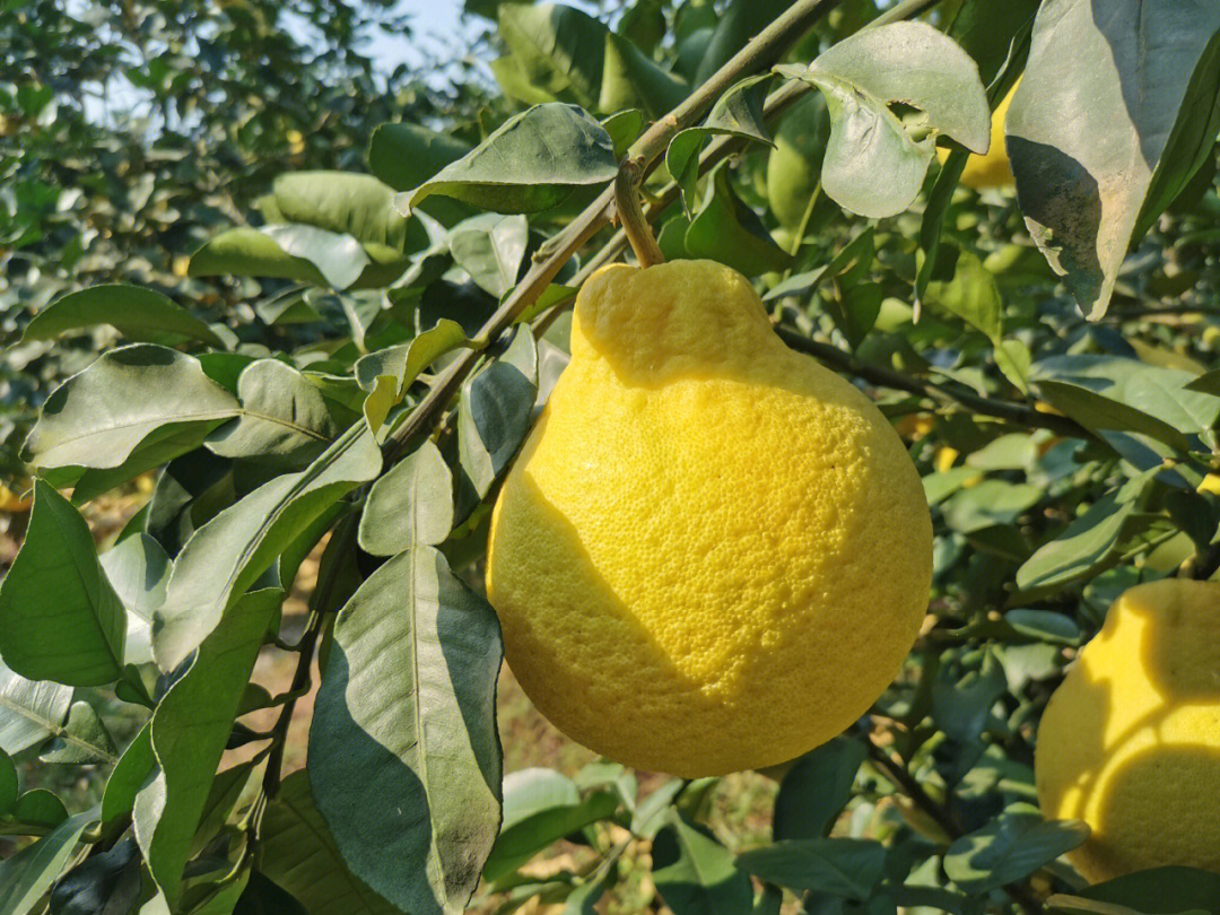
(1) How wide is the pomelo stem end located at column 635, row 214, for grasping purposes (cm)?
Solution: 0.6 centimeters
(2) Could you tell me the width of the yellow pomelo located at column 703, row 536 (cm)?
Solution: 12.2 centimeters
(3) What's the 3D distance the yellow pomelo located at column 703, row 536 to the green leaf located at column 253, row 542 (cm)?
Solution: 10.3 centimeters
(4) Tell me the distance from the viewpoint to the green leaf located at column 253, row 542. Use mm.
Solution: 350 millimeters
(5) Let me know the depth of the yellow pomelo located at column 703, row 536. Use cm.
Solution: 36.3 centimeters
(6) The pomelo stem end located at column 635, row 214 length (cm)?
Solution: 2.7 centimeters
